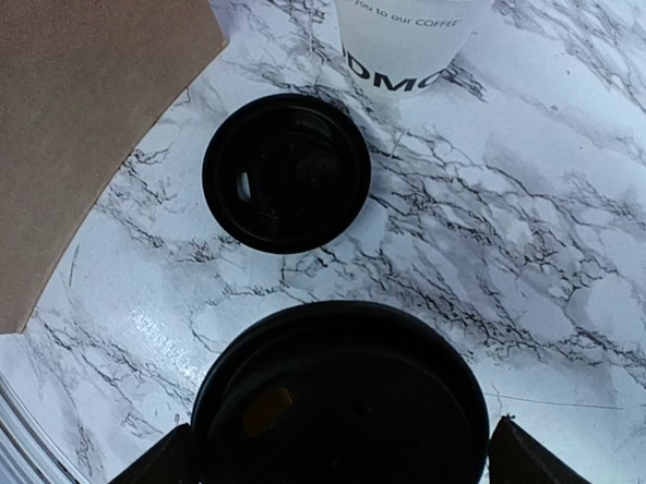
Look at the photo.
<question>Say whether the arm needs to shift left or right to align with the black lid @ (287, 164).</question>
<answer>left</answer>
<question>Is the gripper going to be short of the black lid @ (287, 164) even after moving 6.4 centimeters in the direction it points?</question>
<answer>yes</answer>
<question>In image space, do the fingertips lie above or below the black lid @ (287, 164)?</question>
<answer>below</answer>
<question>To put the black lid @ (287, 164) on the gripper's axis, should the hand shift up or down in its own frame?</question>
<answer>up</answer>
